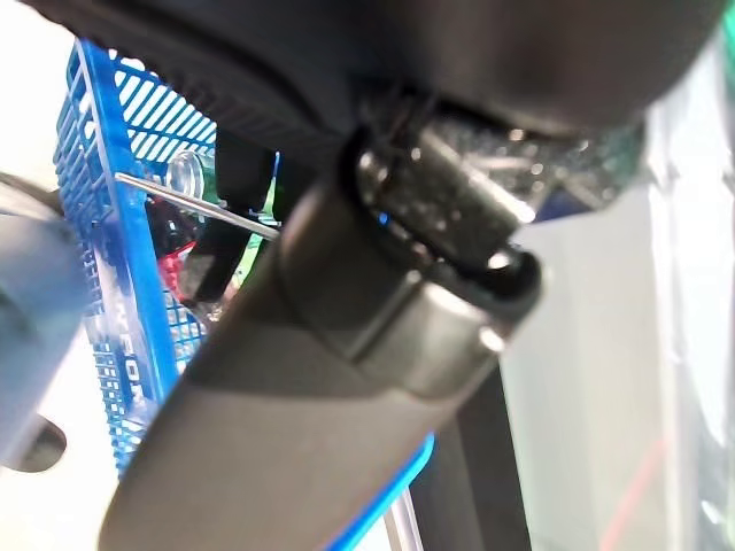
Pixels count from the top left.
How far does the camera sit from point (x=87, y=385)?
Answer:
0.454 m.
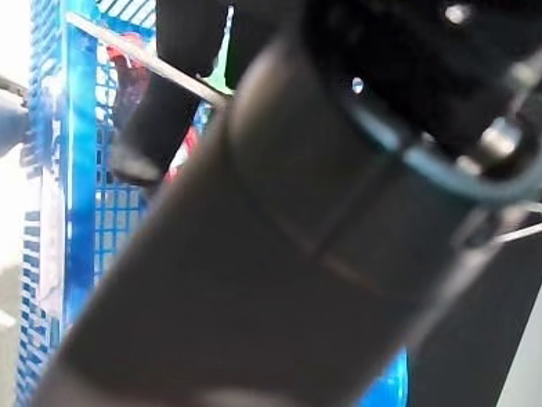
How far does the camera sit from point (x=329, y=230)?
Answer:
0.045 m.
